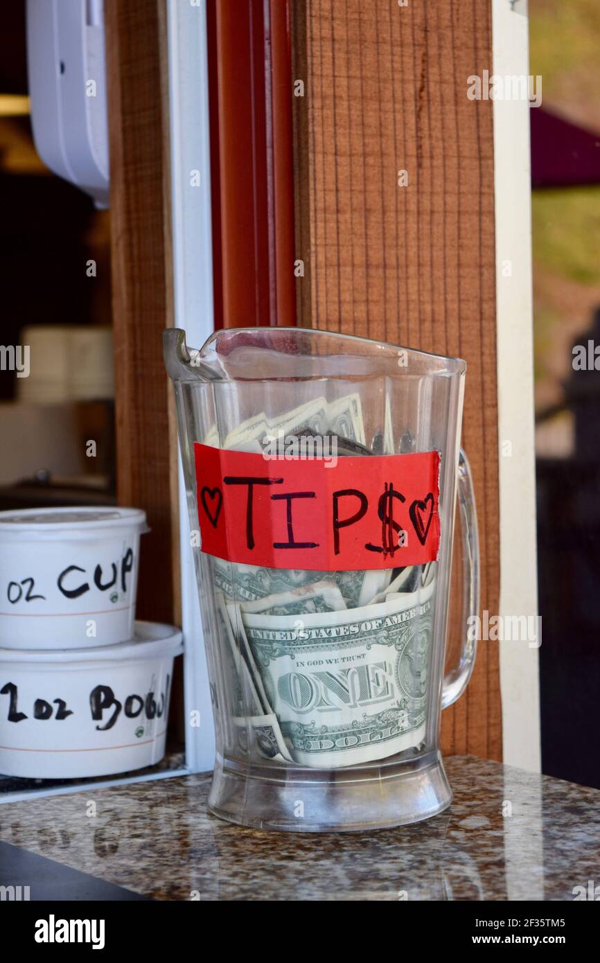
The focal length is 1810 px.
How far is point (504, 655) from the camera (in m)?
1.016
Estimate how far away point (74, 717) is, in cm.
93.3
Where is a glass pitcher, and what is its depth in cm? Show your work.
Position in the image: (325, 570)
Edges: (310, 331), (341, 828)
Size in pixels = sqrt((341 - 310)^2 + (828 - 331)^2) = 498 px
Physical size: about 22.5 cm
Depth = focal length * physical size / size in pixels = 1810 * 22.5 / 498 = 81.8 cm
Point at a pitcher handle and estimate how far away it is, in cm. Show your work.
Position in the image: (469, 587)
Edges: (450, 705), (461, 449)
Size in pixels = sqrt((461 - 450)^2 + (705 - 449)^2) = 256 px
Physical size: about 12.7 cm
Depth = focal length * physical size / size in pixels = 1810 * 12.7 / 256 = 89.8 cm
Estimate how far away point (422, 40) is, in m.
0.965
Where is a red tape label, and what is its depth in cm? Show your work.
Position in the image: (319, 510)
Edges: (197, 504), (438, 515)
Size in pixels = sqrt((438 - 197)^2 + (515 - 504)^2) = 241 px
Physical size: about 10.8 cm
Depth = focal length * physical size / size in pixels = 1810 * 10.8 / 241 = 81.1 cm
